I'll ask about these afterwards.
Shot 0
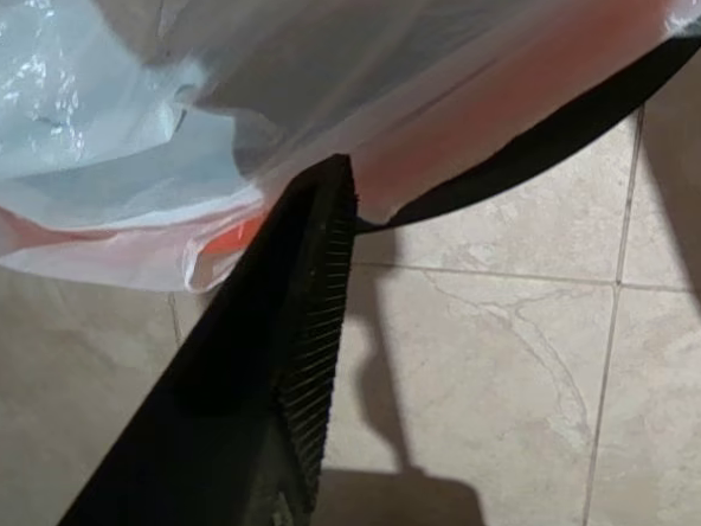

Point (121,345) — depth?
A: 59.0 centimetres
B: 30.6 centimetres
A: 59.0 centimetres
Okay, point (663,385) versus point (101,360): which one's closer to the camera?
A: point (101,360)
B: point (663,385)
B: point (663,385)
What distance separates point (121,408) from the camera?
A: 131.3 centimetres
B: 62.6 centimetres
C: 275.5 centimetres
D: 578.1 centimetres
B: 62.6 centimetres
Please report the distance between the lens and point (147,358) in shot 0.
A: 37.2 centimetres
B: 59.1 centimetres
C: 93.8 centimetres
B: 59.1 centimetres
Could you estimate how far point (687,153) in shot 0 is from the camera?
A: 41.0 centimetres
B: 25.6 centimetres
A: 41.0 centimetres
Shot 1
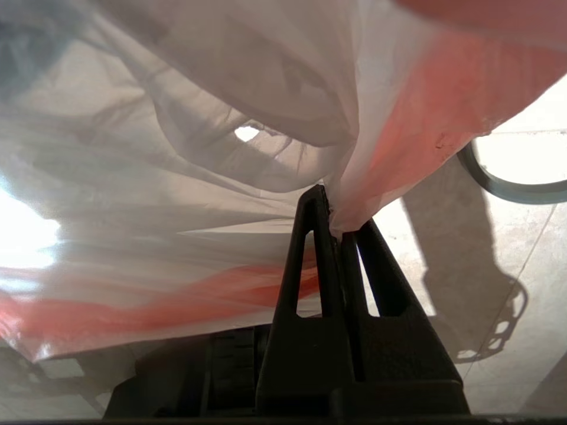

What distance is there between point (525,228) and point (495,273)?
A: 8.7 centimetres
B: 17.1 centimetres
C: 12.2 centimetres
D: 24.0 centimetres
A: 8.7 centimetres
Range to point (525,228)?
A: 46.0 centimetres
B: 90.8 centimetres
A: 46.0 centimetres
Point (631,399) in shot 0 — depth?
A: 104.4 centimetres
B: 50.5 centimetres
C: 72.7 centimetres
B: 50.5 centimetres
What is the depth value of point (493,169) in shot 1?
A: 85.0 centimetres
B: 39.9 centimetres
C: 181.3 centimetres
B: 39.9 centimetres
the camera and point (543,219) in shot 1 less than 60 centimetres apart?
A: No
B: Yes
B: Yes
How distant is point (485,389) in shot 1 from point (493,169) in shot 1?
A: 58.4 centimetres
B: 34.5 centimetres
A: 58.4 centimetres
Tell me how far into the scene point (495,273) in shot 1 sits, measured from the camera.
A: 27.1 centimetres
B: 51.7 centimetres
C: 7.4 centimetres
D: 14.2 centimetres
B: 51.7 centimetres
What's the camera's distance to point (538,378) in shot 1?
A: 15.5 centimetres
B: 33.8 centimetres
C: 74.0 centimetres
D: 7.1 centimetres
C: 74.0 centimetres
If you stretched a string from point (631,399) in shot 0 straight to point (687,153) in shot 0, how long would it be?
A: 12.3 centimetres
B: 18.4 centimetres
B: 18.4 centimetres
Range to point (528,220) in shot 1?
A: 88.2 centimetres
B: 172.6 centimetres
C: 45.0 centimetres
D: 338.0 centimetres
C: 45.0 centimetres
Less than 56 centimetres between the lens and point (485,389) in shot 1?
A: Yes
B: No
B: No
